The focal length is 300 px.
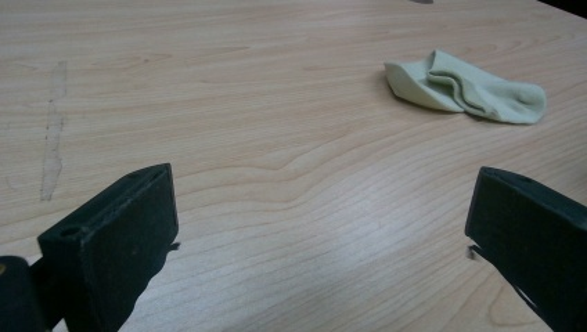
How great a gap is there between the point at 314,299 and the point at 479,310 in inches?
2.92

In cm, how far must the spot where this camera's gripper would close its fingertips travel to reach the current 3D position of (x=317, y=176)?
6.9

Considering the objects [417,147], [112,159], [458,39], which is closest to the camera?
[112,159]

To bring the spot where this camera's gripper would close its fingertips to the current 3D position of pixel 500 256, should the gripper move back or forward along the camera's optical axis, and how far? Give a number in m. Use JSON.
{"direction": "back", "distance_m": 0.033}

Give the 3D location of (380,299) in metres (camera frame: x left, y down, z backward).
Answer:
(-0.038, 0.059, -0.133)

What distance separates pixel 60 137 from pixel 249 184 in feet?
0.409

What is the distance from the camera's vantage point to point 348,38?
0.341m

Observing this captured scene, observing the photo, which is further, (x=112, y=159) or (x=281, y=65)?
(x=281, y=65)

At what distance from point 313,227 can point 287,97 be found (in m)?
0.123

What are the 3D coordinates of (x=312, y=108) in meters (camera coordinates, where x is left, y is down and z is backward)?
(-0.014, -0.045, -0.233)

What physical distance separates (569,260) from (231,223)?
0.128 meters

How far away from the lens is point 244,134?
204 mm

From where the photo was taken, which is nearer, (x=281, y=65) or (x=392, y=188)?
(x=392, y=188)

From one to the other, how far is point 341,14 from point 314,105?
0.227m

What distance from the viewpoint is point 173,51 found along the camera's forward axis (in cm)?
27.9

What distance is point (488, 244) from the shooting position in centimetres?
8.5

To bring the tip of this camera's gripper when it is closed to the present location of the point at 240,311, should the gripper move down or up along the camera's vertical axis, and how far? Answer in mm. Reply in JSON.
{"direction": "down", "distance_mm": 53}

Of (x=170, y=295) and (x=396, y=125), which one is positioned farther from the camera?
(x=396, y=125)

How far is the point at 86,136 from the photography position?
0.620 ft

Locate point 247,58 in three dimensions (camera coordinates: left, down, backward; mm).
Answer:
(44, -101, -282)

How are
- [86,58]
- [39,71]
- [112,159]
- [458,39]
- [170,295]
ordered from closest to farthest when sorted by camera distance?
1. [170,295]
2. [112,159]
3. [39,71]
4. [86,58]
5. [458,39]

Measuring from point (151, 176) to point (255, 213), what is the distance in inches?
3.39

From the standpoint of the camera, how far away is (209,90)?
0.239 metres

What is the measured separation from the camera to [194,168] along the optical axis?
179 millimetres

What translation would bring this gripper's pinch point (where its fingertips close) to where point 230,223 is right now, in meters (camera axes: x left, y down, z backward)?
(0.042, 0.022, -0.040)

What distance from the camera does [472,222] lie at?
9.0 cm

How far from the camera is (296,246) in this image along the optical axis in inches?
5.81
